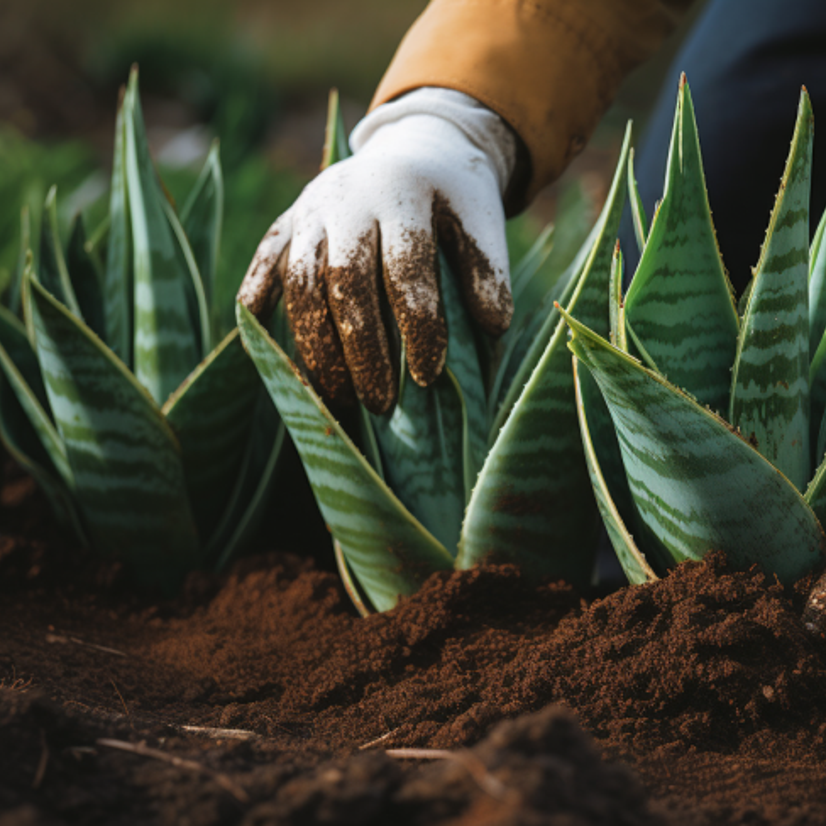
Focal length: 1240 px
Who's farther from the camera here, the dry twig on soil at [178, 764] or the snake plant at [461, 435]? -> the snake plant
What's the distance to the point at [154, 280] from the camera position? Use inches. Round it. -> 31 in
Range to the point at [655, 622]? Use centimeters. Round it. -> 62 cm
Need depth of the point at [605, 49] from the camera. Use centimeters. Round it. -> 92 cm
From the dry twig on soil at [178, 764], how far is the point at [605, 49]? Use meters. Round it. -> 0.61 m
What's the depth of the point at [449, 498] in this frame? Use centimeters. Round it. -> 74 cm
